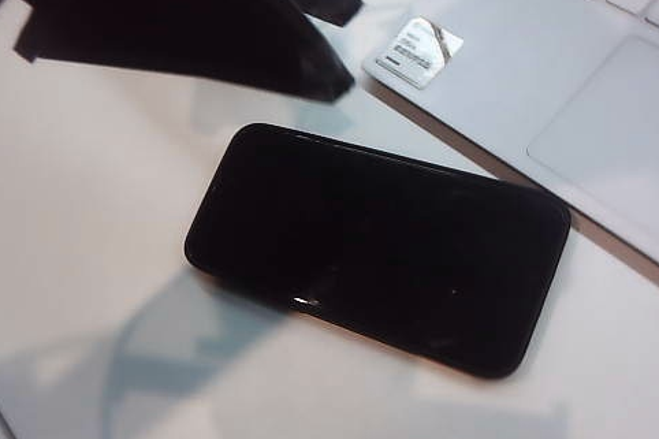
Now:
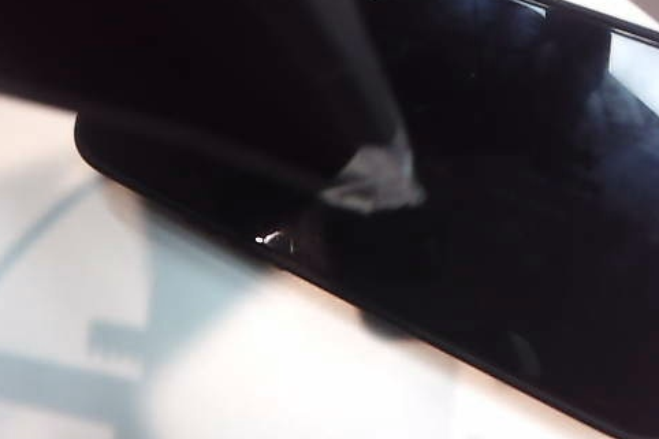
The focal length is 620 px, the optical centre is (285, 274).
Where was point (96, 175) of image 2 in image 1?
[190, 268]
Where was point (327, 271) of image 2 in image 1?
[329, 309]
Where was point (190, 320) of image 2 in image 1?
[251, 347]
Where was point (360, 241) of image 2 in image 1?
[347, 290]
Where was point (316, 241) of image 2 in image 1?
[322, 293]
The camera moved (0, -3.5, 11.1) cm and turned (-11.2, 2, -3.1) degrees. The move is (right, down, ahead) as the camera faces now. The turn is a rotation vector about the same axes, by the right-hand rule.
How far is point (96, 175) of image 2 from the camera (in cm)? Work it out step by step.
Same point in image 1: (190, 268)
Lens distortion: small
Corrected for the turn = (190, 268) rotated by (11.2, -2, 3.1) degrees = (169, 139)
Parallax in x = 169 - 96 = 73 px
Pixels from centre = 169 - 285 = -116 px
Depth = (focal length * move right - pixels from centre * move ahead) / parallax = (620 * 0 - (-116) * 11.1) / 73 = (0 - (-1287.6)) / 73 = 1287.6 / 73 = 17.6 cm
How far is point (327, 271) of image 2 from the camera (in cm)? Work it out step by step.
Same point in image 1: (329, 309)
Lens distortion: small
Corrected for the turn = (329, 309) rotated by (11.2, -2, 3.1) degrees = (309, 189)
Parallax in y = 189 - 271 = -82 px
Pixels from centre = 189 - 274 = -85 px
Depth = (focal length * move down - pixels from centre * move ahead) / parallax = (620 * (-3.5) - (-85) * 11.1) / (-82) = (-2170 - (-943.5)) / (-82) = -1226.5 / (-82) = 15.0 cm
